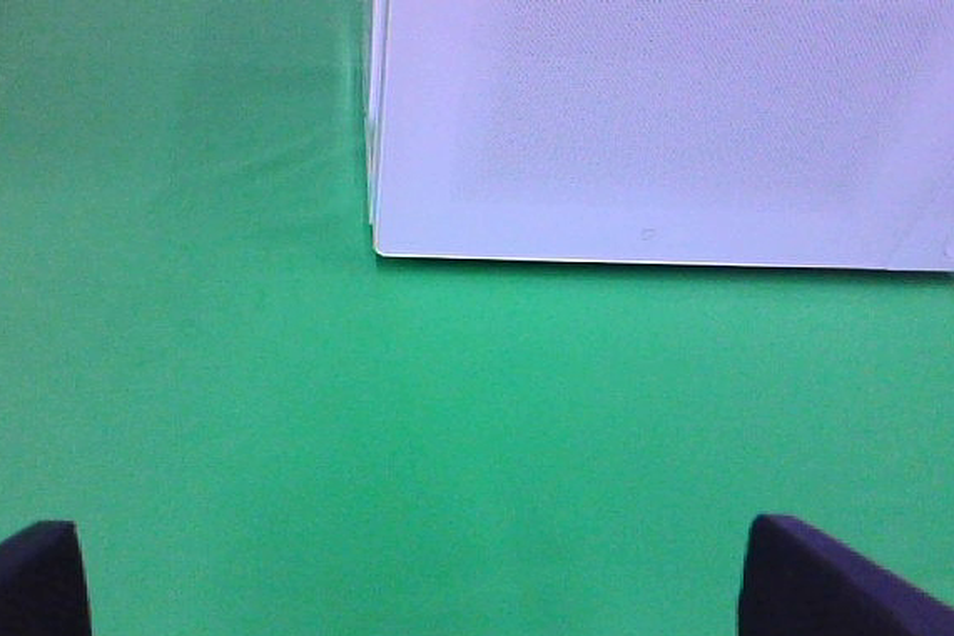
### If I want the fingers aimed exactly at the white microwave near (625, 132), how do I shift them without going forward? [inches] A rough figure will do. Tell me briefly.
The move is 5 in right and 1 in up.

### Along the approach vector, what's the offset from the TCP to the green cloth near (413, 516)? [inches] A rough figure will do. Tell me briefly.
10 in from the fingertips.

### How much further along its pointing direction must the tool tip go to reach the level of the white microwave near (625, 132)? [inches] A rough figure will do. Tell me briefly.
Still 14 in.

